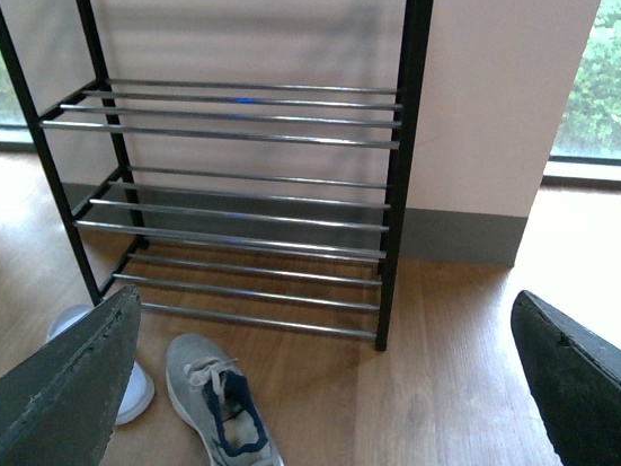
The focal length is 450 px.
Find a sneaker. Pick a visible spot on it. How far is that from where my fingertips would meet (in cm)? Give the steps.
Where the fingertips would meet: at (325, 301), depth ~ 10.0 cm
Sneaker: at (216, 411), depth ~ 59.9 cm
Ahead = object depth - fingertip depth = 59.9 - 10.0 = 49.9 cm
Right of the fingertips ~ -10.6 cm
Down from the fingertips ~ 26.0 cm
Distance = sqrt(ahead**2 + right**2 + down**2) = sqrt(49.9**2 + (-10.6)**2 + 26.0**2) = 57.3 cm
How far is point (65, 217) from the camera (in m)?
0.694
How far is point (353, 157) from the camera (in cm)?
78.7
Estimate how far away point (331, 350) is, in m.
0.736
